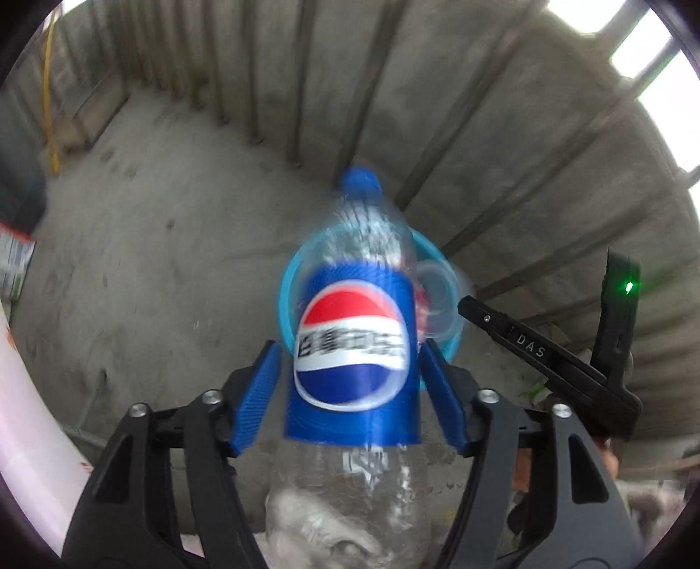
How much is the distance from pixel (259, 207) to pixel (339, 297)?
[A] 56.8 cm
[B] 31.8 cm
A
i need the depth for pixel (259, 207)
[A] 60.4 cm
[B] 180.7 cm
[C] 125.4 cm
[D] 87.0 cm
A
What's the range from the camera to pixel (339, 297)?
[A] 5.0 cm
[B] 24.0 cm
[C] 2.3 cm
[D] 10.9 cm
D
Say which is nearer to the lens: pixel (482, 181) or pixel (476, 283).
[A] pixel (476, 283)
[B] pixel (482, 181)
B
Taking depth into account, what's the distance between pixel (476, 283) and pixel (268, 226)?
[A] 56.8 cm
[B] 104.3 cm
A
